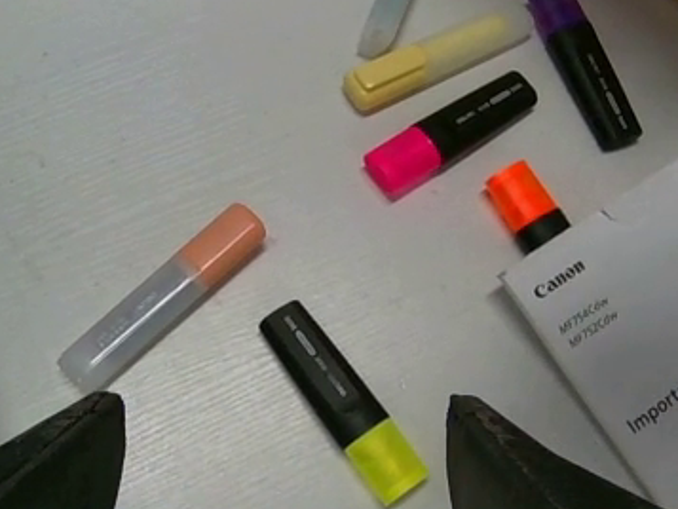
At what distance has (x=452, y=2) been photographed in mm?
455

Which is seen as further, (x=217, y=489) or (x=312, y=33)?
(x=312, y=33)

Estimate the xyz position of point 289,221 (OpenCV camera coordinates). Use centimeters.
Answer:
(-2.6, -1.6, 38.9)

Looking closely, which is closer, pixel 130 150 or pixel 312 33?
pixel 130 150

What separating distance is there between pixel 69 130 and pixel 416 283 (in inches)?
7.85

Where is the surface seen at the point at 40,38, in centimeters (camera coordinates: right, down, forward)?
(-16.4, -11.8, 41.5)

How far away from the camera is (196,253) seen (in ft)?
1.175

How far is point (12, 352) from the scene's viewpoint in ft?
1.136

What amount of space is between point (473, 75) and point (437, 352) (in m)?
0.166

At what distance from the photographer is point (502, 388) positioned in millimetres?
367

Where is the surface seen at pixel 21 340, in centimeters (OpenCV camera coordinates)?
(-15.2, 4.1, 34.9)

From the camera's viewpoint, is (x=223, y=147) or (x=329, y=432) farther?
(x=223, y=147)

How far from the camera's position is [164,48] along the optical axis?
0.421 m

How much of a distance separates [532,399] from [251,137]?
0.653 ft

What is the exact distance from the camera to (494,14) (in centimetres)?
44.1

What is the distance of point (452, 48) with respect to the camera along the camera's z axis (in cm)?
42.7

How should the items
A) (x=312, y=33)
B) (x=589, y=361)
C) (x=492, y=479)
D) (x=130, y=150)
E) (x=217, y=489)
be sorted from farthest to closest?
(x=312, y=33) > (x=130, y=150) > (x=589, y=361) > (x=217, y=489) > (x=492, y=479)

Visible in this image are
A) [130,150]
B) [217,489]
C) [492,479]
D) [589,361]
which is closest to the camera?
[492,479]

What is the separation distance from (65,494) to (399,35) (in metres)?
0.376

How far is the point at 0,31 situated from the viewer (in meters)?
0.414

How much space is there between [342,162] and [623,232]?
0.484 ft

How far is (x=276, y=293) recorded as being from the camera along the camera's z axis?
0.373 meters

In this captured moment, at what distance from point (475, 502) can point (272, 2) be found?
14.80 inches
